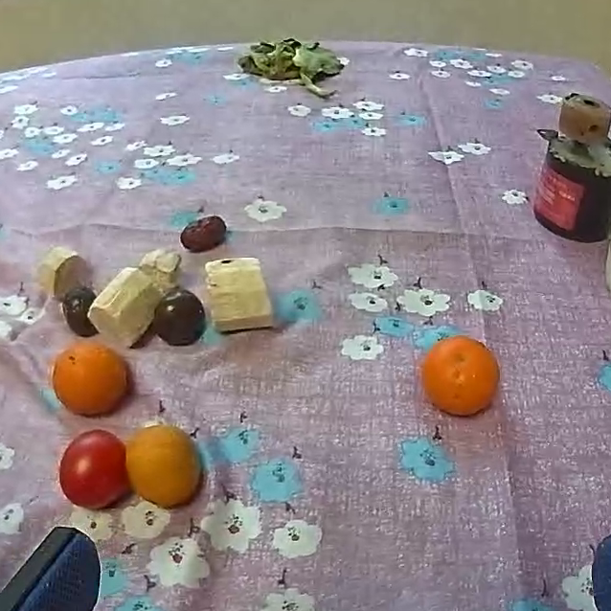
**Question:** Which direction, right or left, gets the tomato at column 94, row 476 over to the red label?
**Answer:** Right.

**Question:** To get to the orange at column 461, row 373 in this view, which way must the tomato at column 94, row 476 slide, left or right?
**Answer:** Right.

**Question:** Taking the red label as the starting point, is the orange at column 461, row 373 up or down in the frame?
**Answer:** Down.

